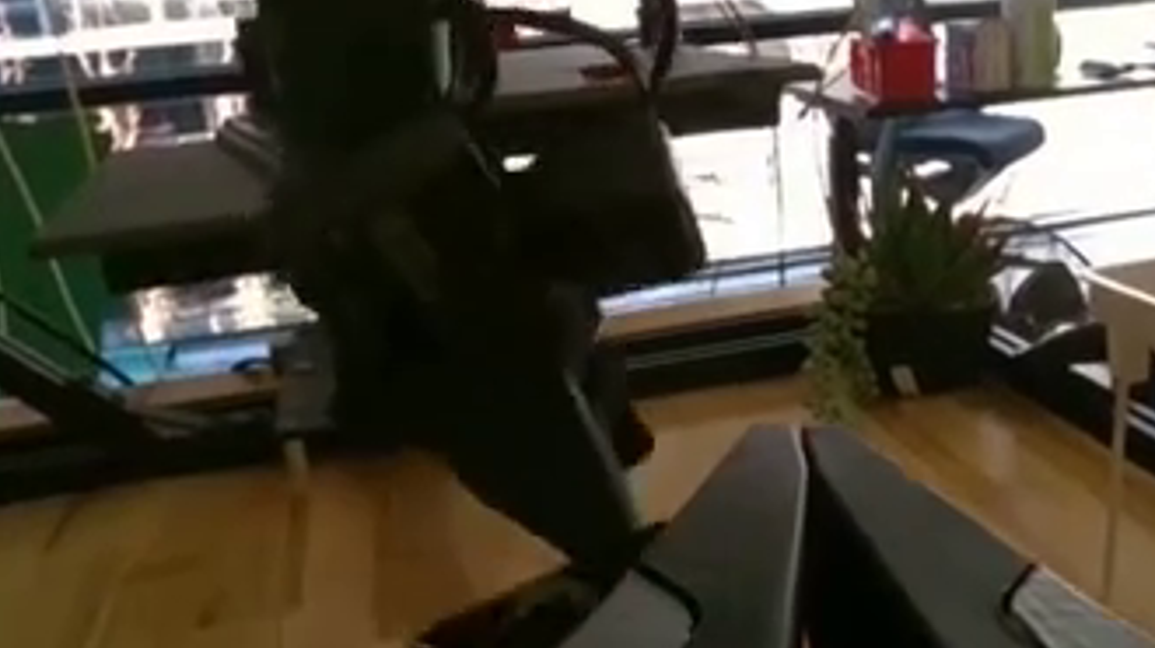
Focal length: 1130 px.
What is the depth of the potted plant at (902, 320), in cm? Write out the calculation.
Real span: about 11.9 cm
Edges: (887, 392), (928, 200)
Apparent span = sqrt((928 - 887)^2 + (392 - 200)^2) = 196 px
Depth = focal length * real span / apparent span = 1130 * 11.9 / 196 = 68.6 cm
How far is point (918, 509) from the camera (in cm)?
8.4
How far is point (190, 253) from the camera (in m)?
1.054
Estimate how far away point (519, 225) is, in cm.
36.5
